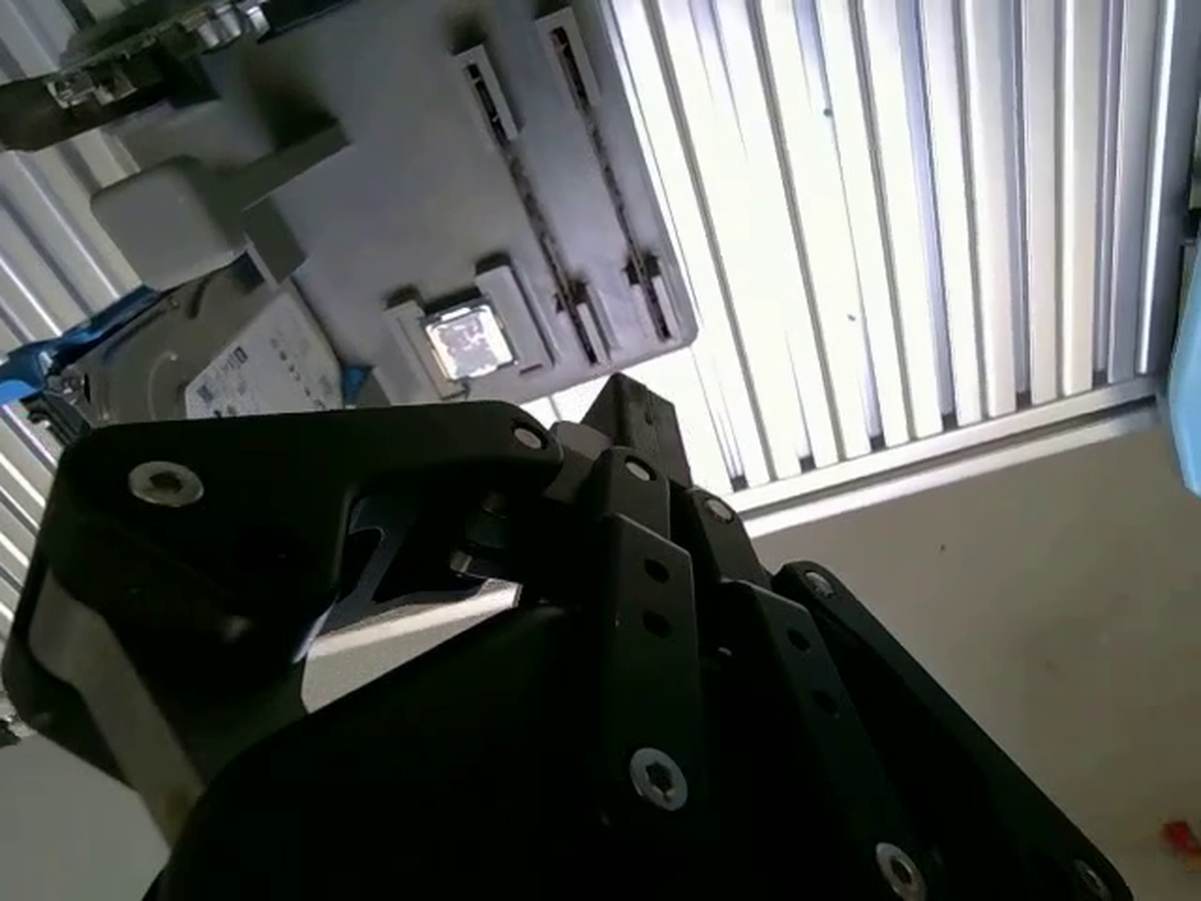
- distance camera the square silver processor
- 0.353 m
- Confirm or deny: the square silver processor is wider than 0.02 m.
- yes
